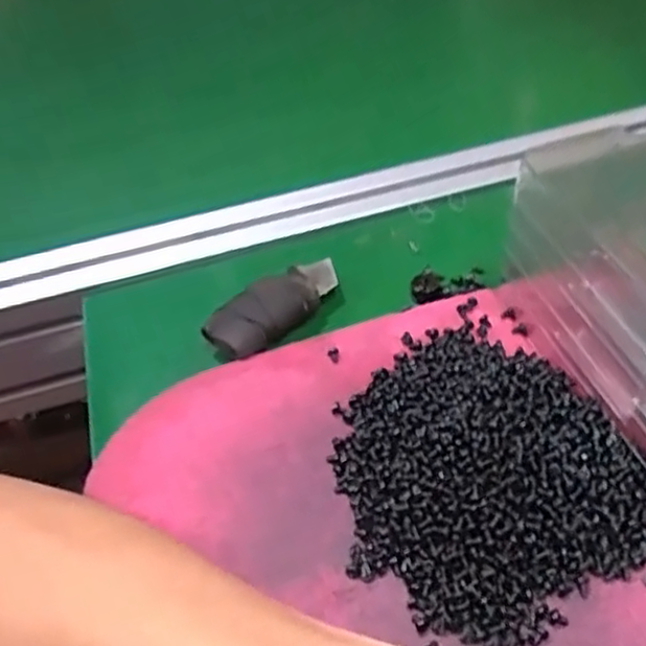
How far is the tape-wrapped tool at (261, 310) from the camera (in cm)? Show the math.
Opposite edges: (214, 350), (332, 262)
Physical size parallel to the image plane ≈ 7.1 cm
Size in the image = √((332 - 214)² + (350 - 262)²) = 147 px
Focal length ≈ 760 px
Distance from the camera = focal length · physical size / size in the image = 760 · 7.1 / 147 = 36.7 cm
